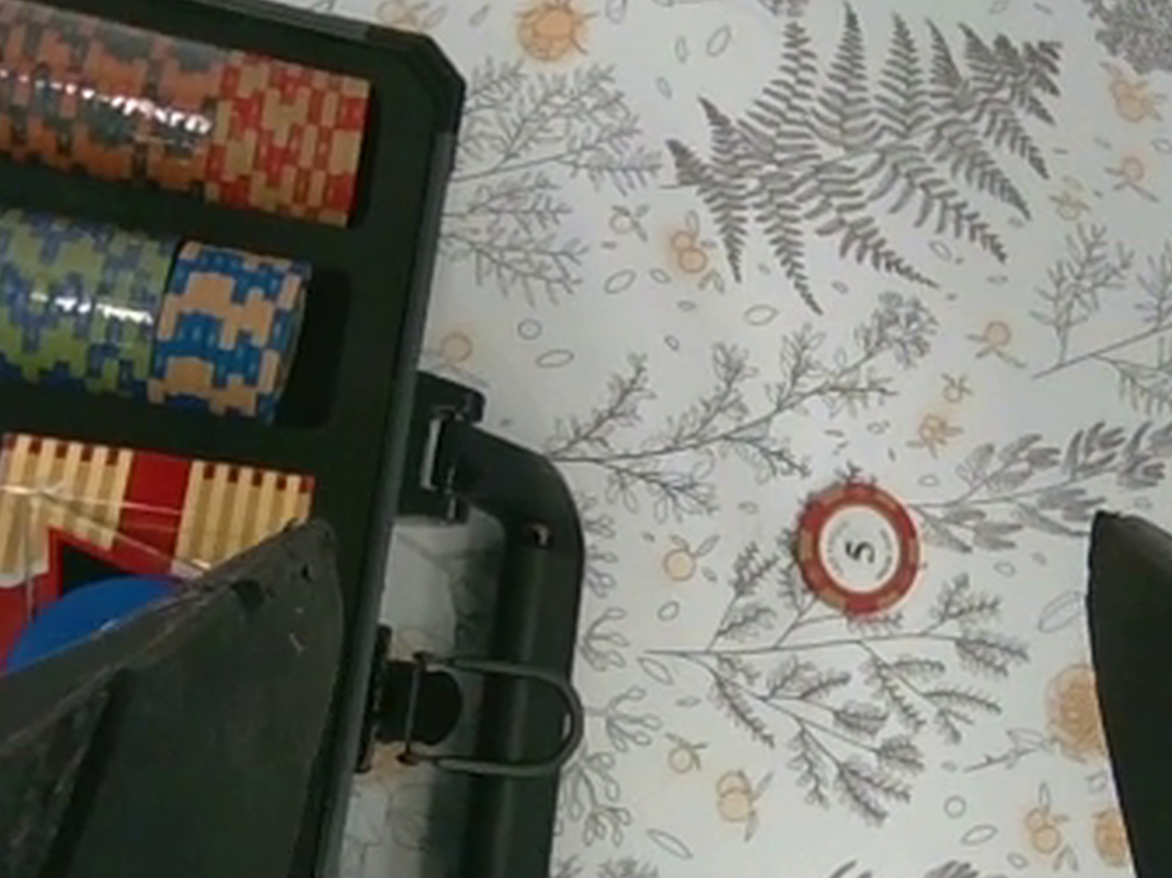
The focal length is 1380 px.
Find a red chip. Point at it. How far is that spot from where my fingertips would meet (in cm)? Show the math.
Where the fingertips would meet: pixel (709, 563), depth ≈ 14.9 cm
Red chip: pixel (858, 550), depth ≈ 41.5 cm
Ahead = object depth − fingertip depth = 41.5 − 14.9 = 26.6 cm
Right of the fingertips ≈ 4.2 cm
Down from the fingertips ≈ 3.1 cm
Distance = √(ahead² + right² + down²) = √(26.6² + 4.2² + 3.1²) = 27.1 cm
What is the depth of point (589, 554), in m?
0.392
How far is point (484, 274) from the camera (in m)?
0.401
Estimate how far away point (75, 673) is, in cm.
10.1
